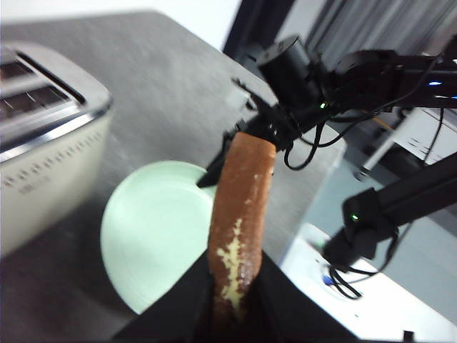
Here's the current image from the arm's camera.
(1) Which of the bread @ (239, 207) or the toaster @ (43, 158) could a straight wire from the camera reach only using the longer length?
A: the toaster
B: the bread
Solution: A
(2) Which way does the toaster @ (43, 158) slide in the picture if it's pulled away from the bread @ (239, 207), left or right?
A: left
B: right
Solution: A
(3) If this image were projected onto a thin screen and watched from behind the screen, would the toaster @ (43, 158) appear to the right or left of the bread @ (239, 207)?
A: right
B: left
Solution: A
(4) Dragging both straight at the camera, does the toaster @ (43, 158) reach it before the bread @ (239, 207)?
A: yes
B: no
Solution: B
